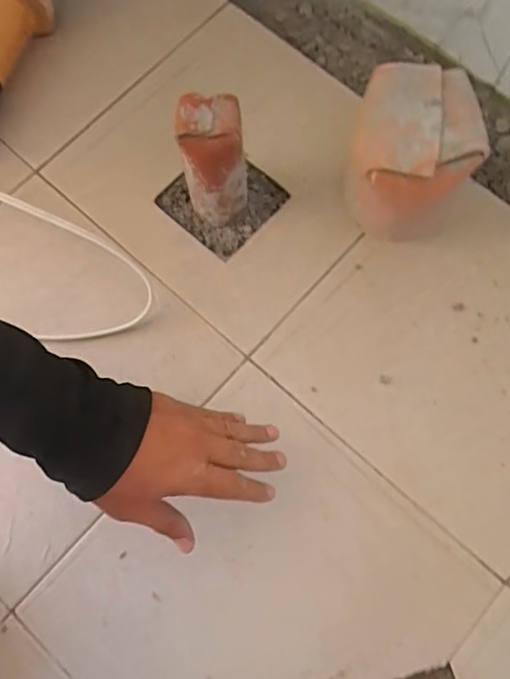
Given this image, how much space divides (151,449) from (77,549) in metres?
0.190

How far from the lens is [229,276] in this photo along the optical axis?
526mm

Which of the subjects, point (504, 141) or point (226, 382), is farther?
point (504, 141)

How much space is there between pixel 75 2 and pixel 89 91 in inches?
3.82

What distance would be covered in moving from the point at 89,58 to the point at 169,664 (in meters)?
0.598

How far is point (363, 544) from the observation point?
462 millimetres

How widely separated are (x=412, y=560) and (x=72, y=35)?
2.071 ft

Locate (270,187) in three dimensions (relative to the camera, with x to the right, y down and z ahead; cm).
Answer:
(1.6, -15.7, 55.4)

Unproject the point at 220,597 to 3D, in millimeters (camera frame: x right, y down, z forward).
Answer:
(-29, 223, 451)

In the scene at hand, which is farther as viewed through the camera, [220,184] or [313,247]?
[313,247]

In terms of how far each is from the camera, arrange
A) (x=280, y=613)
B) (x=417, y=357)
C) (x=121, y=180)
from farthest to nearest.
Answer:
(x=121, y=180)
(x=417, y=357)
(x=280, y=613)

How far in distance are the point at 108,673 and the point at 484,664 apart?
0.312m

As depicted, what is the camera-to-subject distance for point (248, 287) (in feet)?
1.721

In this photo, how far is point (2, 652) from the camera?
0.437 m

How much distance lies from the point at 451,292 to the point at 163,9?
441 millimetres

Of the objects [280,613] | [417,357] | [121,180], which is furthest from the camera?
[121,180]

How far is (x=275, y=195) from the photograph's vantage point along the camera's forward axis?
0.552 m

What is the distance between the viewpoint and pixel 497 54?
53.5 centimetres

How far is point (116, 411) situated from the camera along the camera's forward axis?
13.40 inches

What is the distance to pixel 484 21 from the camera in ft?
1.688

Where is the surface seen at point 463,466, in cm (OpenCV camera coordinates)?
(18.8, 11.4, 47.3)

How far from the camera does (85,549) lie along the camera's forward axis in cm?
45.9

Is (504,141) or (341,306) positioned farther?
(504,141)
